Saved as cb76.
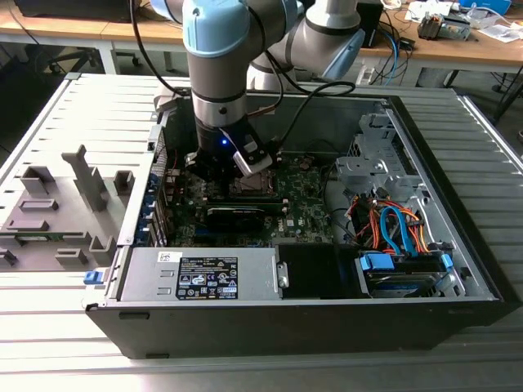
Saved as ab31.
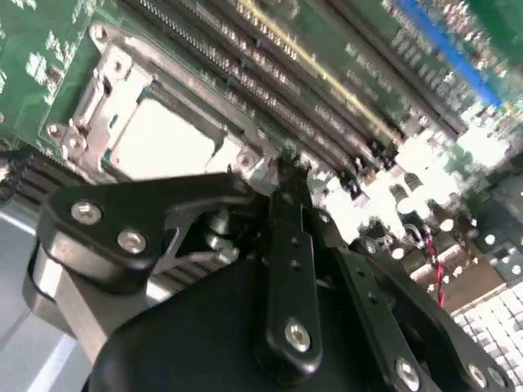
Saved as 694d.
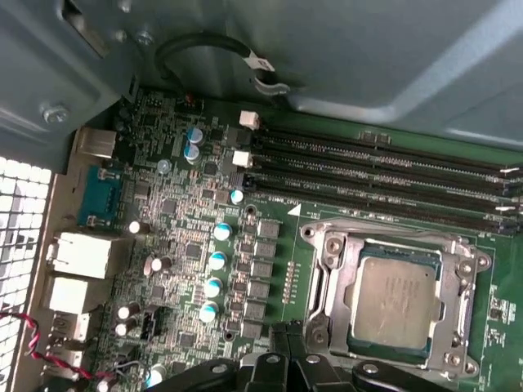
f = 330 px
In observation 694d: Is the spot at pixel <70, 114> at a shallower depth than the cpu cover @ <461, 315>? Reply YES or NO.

YES

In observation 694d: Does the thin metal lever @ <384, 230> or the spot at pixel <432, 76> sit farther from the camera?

thin metal lever @ <384, 230>

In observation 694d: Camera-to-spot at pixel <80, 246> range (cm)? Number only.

14.1

